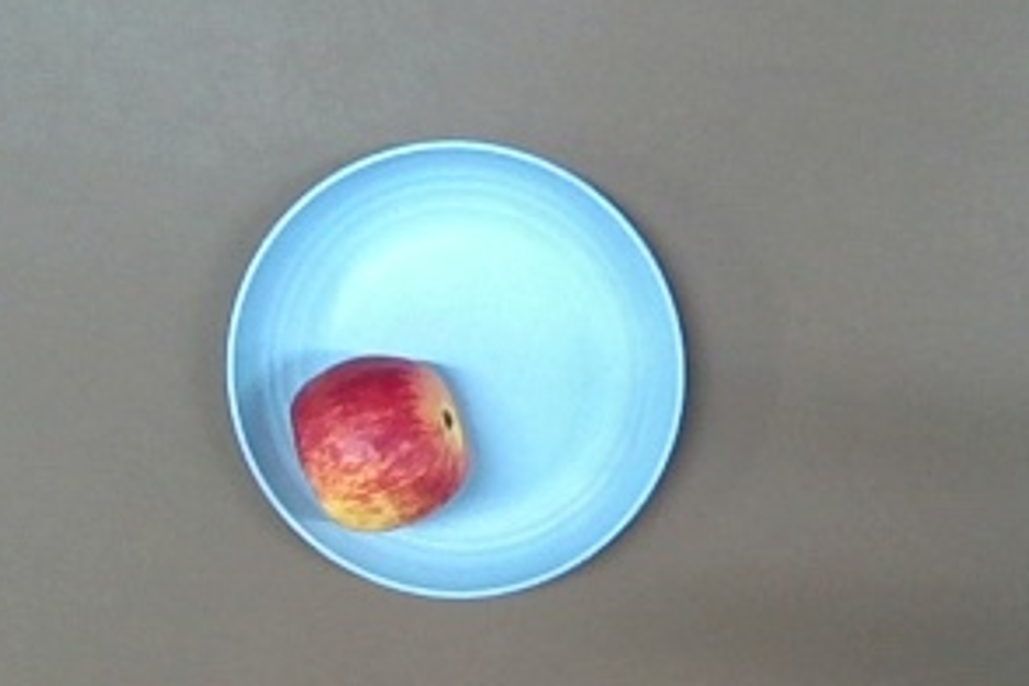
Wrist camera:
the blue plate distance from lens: 60.2 cm
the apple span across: 6.8 cm
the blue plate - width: 20.2 cm
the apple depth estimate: 54.9 cm
